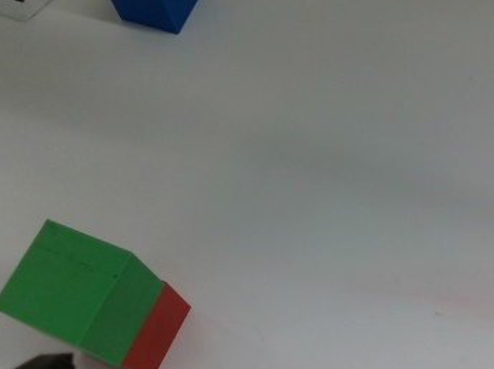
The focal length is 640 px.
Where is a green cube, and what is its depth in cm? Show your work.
Pixel: (80, 291)
Edge pixels: (21, 260), (145, 320)
Size in pixels = √((145 - 21)² + (320 - 260)²) = 138 px
Real size ≈ 6.8 cm
Distance from the camera = focal length × real size / size in pixels = 640 × 6.8 / 138 = 31.5 cm
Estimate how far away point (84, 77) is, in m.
0.492
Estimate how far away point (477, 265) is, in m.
0.403
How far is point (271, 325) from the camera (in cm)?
39.9
